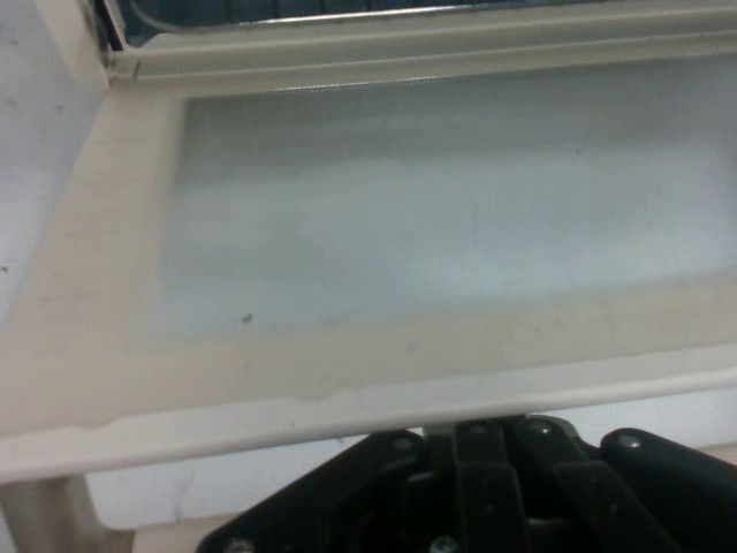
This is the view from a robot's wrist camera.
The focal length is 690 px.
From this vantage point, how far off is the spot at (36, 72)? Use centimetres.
39.1 centimetres.
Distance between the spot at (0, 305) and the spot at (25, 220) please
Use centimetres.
4.7 centimetres.
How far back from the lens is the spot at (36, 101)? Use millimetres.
384 millimetres.
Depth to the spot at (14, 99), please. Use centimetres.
38.4 centimetres.
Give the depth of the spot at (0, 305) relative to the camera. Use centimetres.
33.7 centimetres.
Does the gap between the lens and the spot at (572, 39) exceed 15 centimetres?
Yep.
